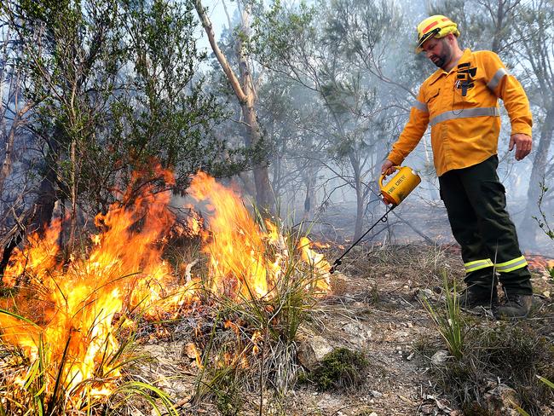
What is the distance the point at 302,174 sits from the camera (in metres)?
20.1

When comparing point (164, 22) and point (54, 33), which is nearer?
point (54, 33)

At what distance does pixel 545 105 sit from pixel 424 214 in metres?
8.48

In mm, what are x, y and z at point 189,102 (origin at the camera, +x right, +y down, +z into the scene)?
(-1187, -1430, 4707)

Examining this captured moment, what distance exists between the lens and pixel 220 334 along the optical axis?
219 cm

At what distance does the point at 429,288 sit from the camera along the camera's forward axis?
334cm

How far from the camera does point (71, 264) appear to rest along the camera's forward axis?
9.26 feet

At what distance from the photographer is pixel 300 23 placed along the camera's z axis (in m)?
8.06

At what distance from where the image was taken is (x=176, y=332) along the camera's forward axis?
230 cm

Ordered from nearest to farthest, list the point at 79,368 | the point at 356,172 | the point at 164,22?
the point at 79,368 → the point at 164,22 → the point at 356,172

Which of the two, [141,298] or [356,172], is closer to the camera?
[141,298]

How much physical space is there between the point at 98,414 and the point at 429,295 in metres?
2.66

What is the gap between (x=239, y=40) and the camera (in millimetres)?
9492

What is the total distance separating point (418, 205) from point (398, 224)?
6.94 meters

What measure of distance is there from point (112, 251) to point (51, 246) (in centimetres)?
89

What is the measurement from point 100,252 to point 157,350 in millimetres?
1554

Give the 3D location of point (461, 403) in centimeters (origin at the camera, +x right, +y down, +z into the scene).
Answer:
(92, 97, 172)

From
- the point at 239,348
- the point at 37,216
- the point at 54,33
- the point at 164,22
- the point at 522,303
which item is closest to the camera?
the point at 239,348

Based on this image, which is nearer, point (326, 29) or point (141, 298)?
point (141, 298)

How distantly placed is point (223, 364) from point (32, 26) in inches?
146

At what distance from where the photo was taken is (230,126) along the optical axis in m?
14.5

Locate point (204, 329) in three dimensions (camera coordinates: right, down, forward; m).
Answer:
(-0.48, 0.81, 2.30)

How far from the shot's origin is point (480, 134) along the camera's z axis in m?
2.59
